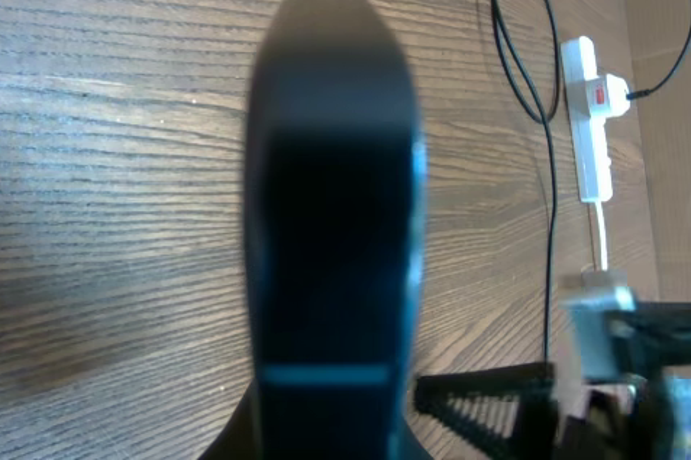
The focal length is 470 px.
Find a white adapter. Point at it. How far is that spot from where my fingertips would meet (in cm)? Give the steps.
Where the fingertips would meet: pixel (322, 367), depth ≈ 9.5 cm
White adapter: pixel (597, 103), depth ≈ 55.6 cm
Ahead = object depth - fingertip depth = 55.6 - 9.5 = 46.1 cm
Right of the fingertips ≈ 32.3 cm
Down from the fingertips ≈ -15.0 cm
Total distance = √(ahead² + right² + down²) = √(46.1² + 32.3² + (-15.0)²) = 58.3 cm
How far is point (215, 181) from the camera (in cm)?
21.9
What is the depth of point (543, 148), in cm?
51.5
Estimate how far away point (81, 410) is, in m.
0.071
